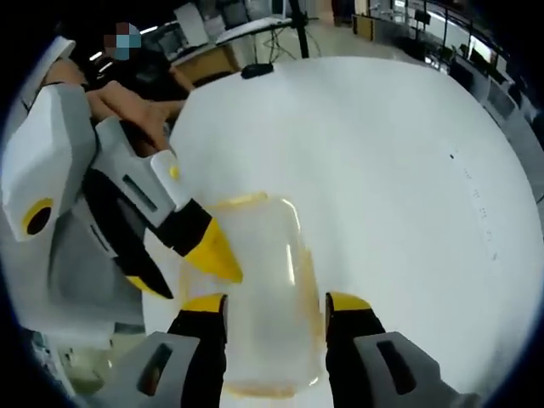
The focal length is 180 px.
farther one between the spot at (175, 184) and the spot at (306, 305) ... the spot at (306, 305)
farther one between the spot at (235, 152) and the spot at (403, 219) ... the spot at (235, 152)
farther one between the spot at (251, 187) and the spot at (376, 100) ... the spot at (376, 100)
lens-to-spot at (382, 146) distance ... 9in
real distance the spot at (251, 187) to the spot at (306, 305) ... 7in
